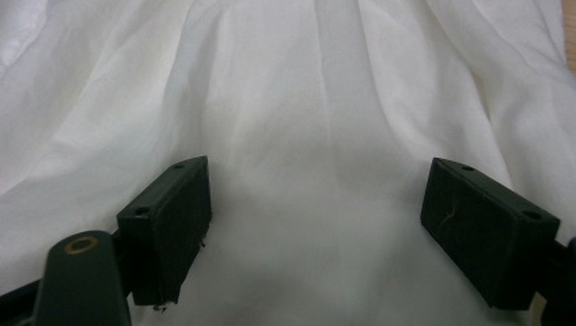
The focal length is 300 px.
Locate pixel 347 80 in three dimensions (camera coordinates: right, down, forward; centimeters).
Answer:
(3.0, -4.1, 14.9)

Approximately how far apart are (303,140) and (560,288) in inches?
3.69

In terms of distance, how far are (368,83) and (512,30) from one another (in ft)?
0.282

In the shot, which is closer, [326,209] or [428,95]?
[326,209]

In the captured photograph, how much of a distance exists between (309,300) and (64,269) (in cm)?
6.8

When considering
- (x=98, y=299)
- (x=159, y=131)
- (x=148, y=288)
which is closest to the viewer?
(x=98, y=299)

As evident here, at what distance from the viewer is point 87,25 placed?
0.563 feet

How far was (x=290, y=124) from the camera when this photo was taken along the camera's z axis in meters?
0.137

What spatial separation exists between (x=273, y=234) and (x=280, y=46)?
10.7cm

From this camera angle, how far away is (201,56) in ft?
0.530

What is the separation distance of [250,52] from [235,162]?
7.0 centimetres

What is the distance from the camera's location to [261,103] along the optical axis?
14.7 centimetres

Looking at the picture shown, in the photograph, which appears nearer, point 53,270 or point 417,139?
point 53,270

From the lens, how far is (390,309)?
94 mm

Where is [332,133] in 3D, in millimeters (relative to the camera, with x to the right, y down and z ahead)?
(20, -13, 132)

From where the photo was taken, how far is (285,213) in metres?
0.115

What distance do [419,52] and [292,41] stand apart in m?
0.071

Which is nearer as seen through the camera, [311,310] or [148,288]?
[148,288]

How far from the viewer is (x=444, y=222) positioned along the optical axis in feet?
0.300

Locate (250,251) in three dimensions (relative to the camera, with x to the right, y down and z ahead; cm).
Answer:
(-1.3, 3.2, 10.6)

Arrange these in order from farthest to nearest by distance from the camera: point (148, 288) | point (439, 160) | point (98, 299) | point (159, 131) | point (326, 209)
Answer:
point (159, 131) → point (326, 209) → point (439, 160) → point (148, 288) → point (98, 299)

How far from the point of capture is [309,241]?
4.27 inches

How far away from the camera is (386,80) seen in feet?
0.520
